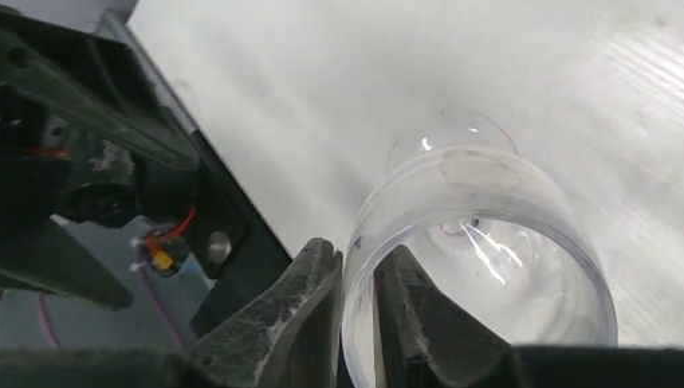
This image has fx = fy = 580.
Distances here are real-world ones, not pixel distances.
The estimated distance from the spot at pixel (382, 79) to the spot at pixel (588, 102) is 6.3 inches.
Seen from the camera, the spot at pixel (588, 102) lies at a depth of 13.6 inches.
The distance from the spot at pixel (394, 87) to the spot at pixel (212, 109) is 8.7 inches.
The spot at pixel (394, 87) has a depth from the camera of 17.3 inches.
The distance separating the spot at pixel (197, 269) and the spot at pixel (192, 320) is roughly 2.0 inches.
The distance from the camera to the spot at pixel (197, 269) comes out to 22.7 inches.
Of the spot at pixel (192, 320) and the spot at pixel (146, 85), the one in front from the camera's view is the spot at pixel (146, 85).
